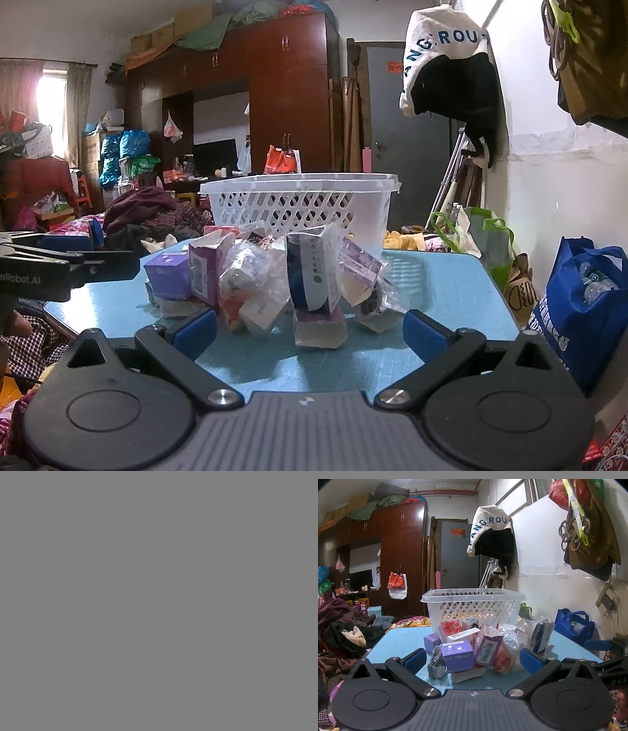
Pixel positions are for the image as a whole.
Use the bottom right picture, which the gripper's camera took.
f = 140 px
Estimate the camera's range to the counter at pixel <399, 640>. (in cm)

Close to 40 centimetres.

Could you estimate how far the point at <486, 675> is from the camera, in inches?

Estimated at 10 inches.

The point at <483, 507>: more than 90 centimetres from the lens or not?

Yes.

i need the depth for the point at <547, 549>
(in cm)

Depth: 89 centimetres.

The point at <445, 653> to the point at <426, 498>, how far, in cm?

Straight line: 348 centimetres.

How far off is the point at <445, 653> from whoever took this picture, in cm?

The depth is 22 centimetres.

